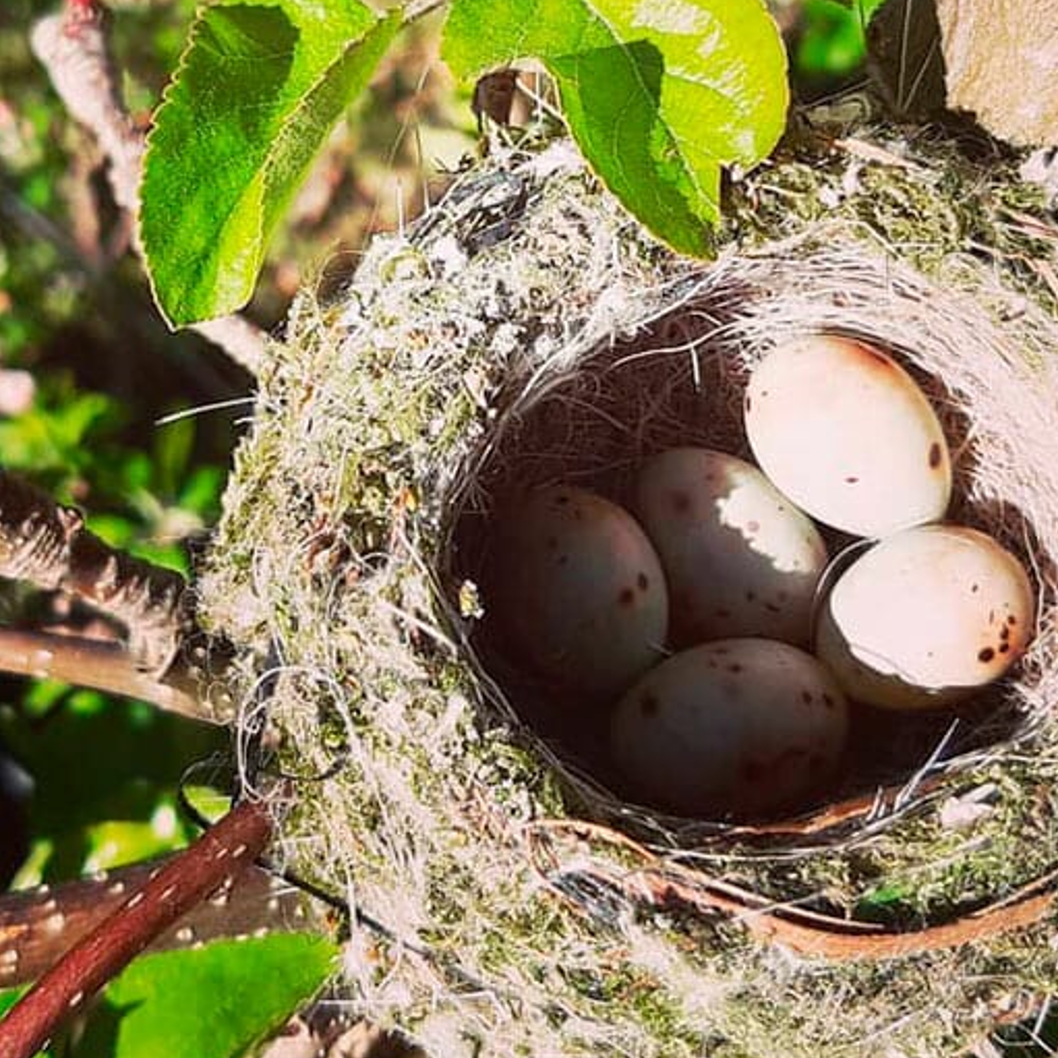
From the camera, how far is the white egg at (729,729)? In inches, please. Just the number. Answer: 9.1
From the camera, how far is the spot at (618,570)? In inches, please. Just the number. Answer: 9.4
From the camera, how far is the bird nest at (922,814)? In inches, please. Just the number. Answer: 8.0
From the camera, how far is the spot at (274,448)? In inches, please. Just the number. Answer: 7.9
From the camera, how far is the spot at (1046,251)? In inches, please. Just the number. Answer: 7.9
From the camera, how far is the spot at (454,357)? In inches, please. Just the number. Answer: 8.1
